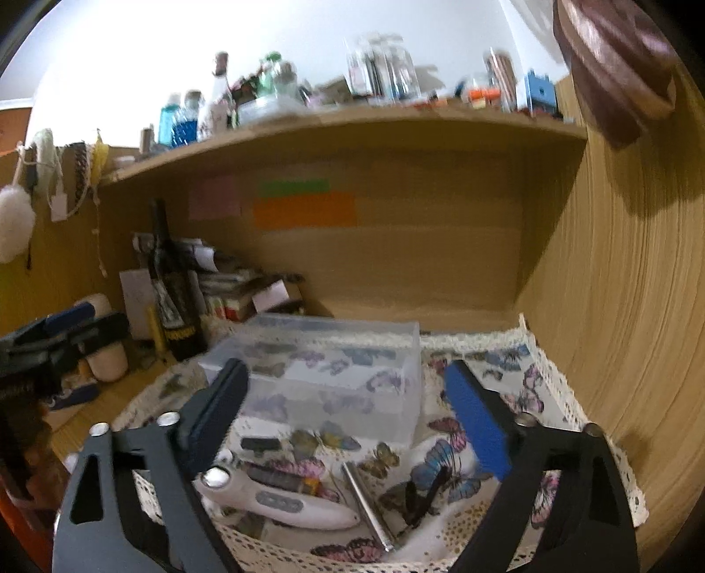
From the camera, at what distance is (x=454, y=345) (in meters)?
0.44

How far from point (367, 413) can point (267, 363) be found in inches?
8.76

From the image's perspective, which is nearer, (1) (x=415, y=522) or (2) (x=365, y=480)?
(1) (x=415, y=522)

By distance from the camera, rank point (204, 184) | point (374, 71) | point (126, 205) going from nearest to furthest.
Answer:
point (374, 71) → point (126, 205) → point (204, 184)

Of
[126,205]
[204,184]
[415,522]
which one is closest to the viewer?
[415,522]

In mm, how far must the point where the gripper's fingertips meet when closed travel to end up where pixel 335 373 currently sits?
279

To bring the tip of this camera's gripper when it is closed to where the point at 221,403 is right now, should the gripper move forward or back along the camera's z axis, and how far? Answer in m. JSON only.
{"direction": "back", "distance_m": 0.047}

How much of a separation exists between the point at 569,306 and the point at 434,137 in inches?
11.43

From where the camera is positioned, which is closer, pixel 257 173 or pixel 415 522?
pixel 415 522

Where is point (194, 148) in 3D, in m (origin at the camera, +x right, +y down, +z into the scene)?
(-0.196, -0.187, 0.276)

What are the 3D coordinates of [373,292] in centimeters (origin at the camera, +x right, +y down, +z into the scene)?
(5.4, -0.1, 52.5)

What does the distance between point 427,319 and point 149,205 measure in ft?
2.17

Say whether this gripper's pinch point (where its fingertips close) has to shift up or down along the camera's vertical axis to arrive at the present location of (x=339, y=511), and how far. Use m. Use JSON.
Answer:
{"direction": "down", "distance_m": 0.145}

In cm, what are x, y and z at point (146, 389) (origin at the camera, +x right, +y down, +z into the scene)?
(-31.8, 15.5, 33.0)

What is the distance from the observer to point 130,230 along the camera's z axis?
1.422ft

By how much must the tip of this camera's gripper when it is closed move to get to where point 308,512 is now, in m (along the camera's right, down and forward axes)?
(-0.032, 0.145, 0.040)

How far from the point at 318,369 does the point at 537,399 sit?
1.082ft

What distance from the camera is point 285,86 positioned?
0.33 m

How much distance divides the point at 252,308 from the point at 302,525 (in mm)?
400

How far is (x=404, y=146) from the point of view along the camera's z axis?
0.37 meters

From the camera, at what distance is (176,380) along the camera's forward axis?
36.3 centimetres

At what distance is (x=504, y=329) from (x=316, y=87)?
61.9 cm

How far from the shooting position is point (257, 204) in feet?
1.67

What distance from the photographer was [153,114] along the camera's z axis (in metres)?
0.48

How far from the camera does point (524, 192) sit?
1.299ft

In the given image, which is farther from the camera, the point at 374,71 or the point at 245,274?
the point at 245,274

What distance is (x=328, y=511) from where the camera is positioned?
0.17 meters
